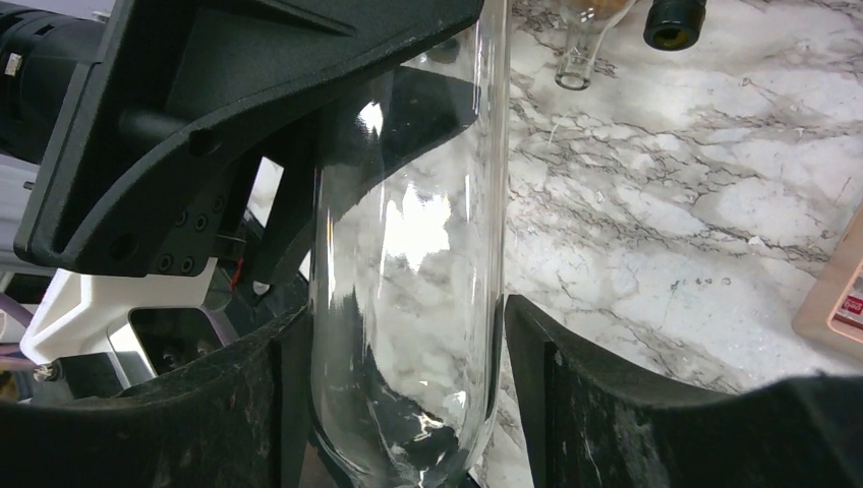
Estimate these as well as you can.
Question: fingertips to the peach file holder near 825,322 under 39 centimetres? Write 1 for yes and 0 for no.
Answer: 1

